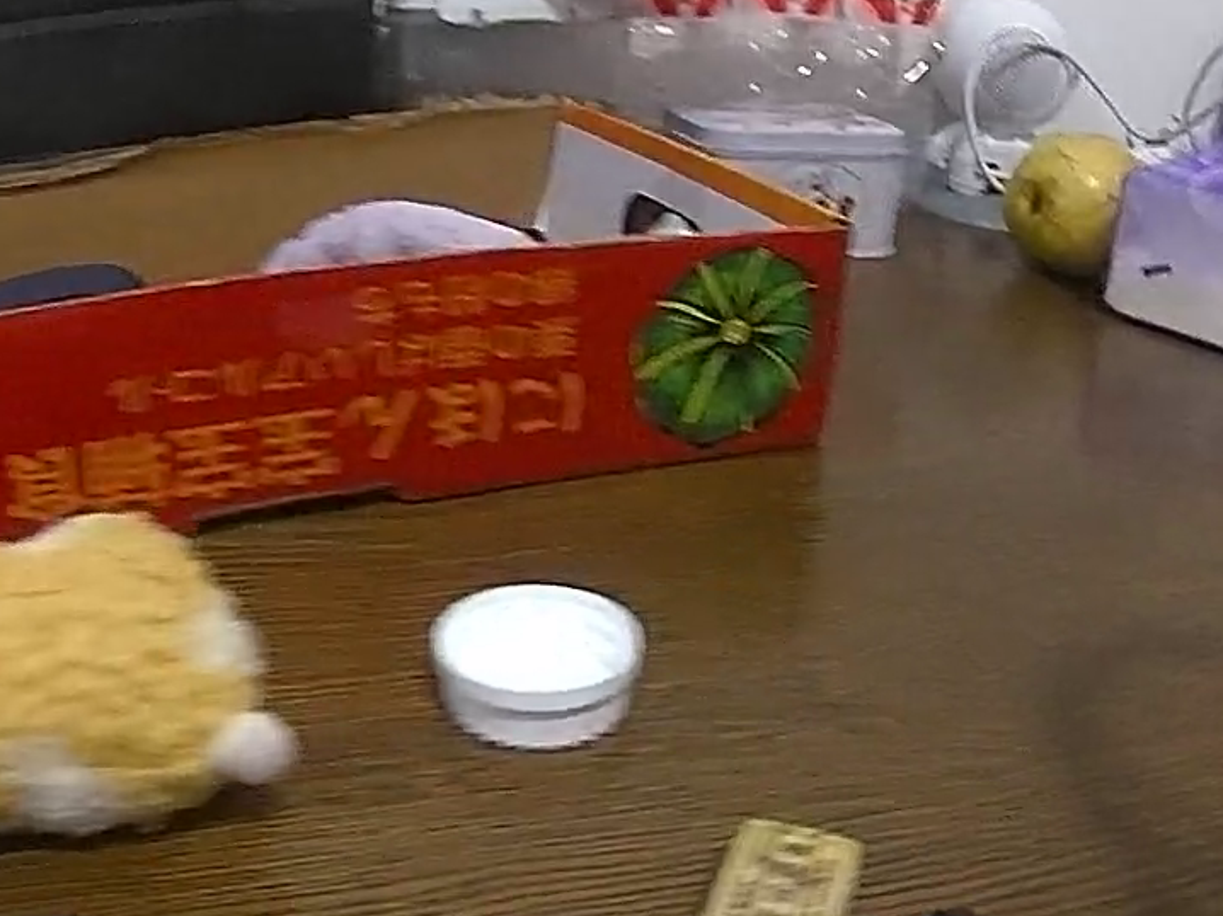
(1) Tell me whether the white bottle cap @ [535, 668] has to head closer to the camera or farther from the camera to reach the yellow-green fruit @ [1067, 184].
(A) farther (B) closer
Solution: A
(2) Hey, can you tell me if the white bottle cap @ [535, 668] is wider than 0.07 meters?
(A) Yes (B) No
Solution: B
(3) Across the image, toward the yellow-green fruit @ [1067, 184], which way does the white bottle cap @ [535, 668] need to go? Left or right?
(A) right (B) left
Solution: A
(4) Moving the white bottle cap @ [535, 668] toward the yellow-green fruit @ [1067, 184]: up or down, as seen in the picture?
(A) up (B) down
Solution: A
